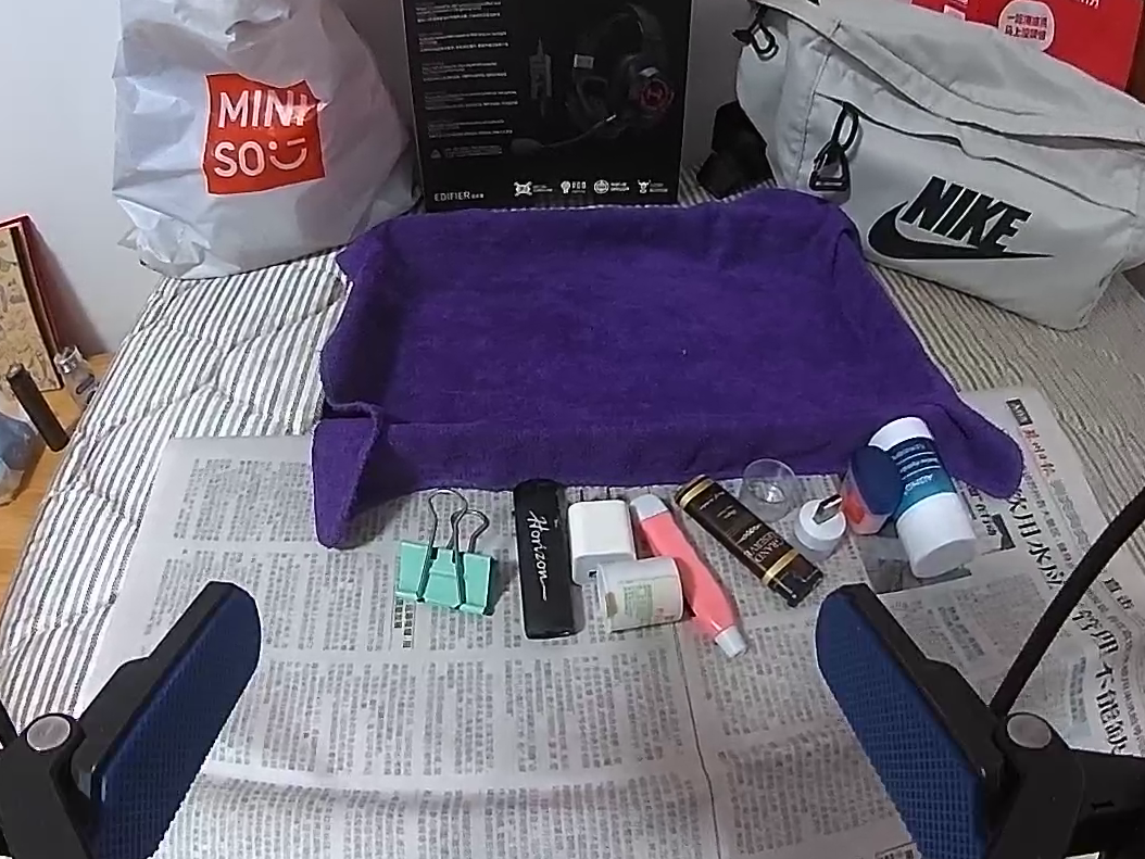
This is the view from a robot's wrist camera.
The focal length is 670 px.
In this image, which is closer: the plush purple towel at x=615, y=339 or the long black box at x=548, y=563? the long black box
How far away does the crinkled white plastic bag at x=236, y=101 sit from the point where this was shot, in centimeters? 38.3 centimeters
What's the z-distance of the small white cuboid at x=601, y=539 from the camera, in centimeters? 27.9 centimeters
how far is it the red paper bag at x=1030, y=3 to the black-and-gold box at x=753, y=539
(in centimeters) 52.6 centimeters
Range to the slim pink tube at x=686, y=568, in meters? 0.278 meters
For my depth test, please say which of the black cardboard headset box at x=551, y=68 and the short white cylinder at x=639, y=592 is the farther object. the black cardboard headset box
